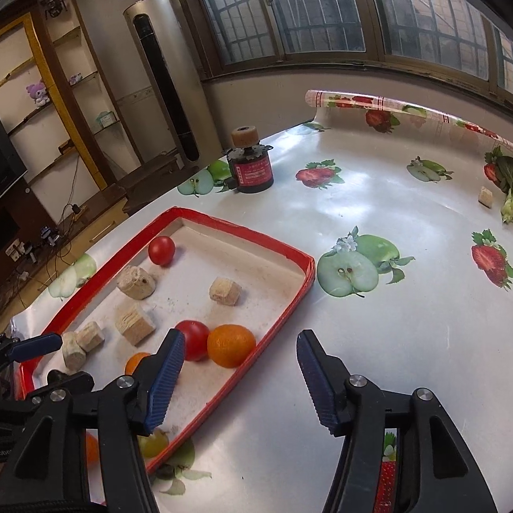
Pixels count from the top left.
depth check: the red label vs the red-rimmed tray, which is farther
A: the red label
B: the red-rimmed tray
A
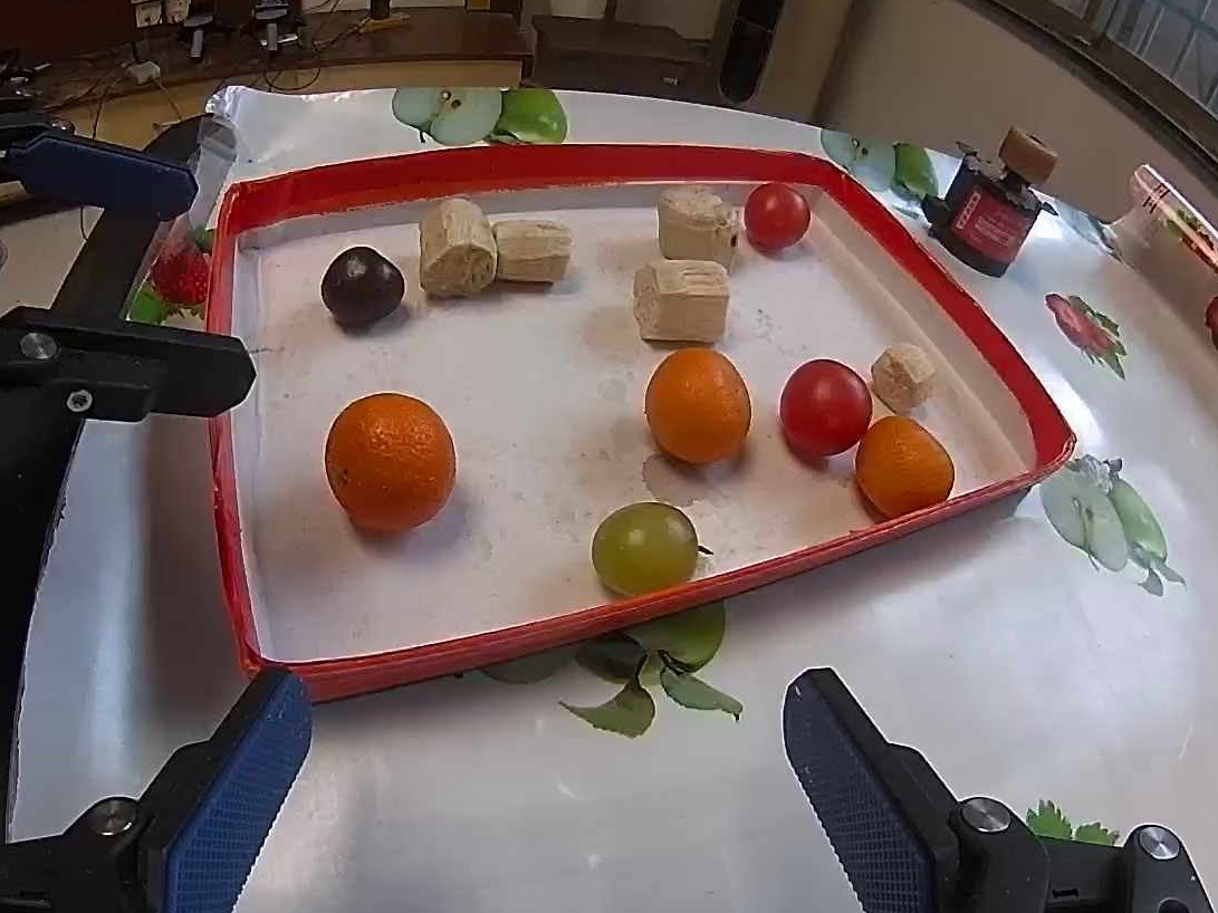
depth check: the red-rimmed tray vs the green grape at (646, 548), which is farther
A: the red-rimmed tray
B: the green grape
A
